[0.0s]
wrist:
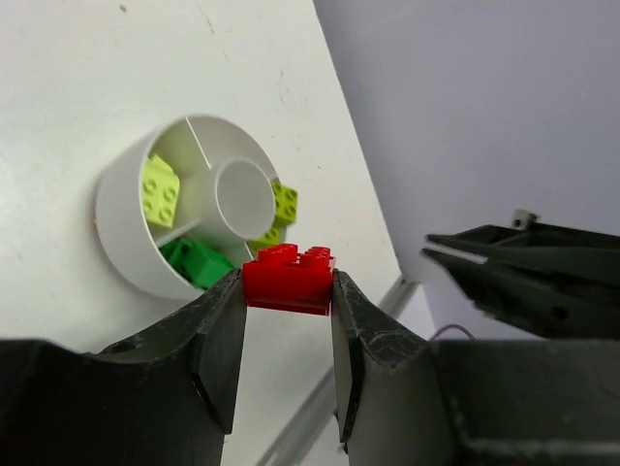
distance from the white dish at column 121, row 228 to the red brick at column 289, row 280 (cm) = 18.1
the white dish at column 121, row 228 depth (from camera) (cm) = 26.6
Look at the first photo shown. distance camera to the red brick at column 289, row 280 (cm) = 13.4
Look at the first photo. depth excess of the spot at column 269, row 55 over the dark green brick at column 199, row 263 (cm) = 26.4
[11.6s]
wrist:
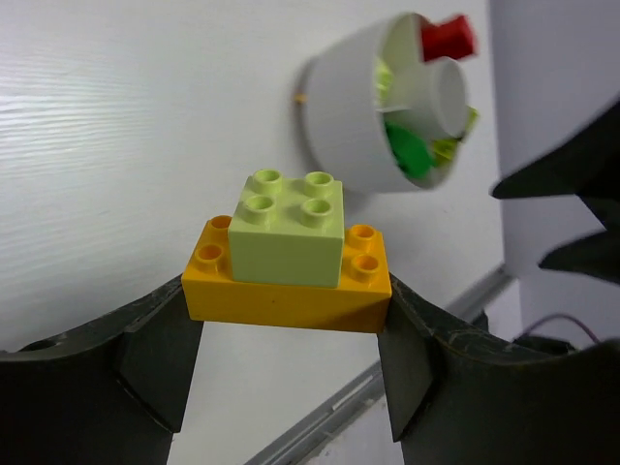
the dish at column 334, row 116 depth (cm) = 30.4
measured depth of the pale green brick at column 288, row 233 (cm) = 10.1
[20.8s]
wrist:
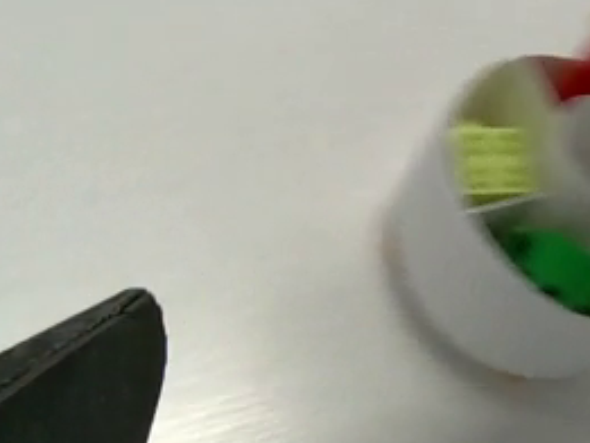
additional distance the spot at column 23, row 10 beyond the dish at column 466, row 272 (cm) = 6.7
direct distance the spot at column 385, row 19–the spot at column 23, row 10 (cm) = 19.8
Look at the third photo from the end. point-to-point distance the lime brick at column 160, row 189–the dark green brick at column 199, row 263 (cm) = 6.3
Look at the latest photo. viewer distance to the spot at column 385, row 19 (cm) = 52.8
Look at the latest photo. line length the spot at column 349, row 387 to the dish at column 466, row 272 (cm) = 7.8
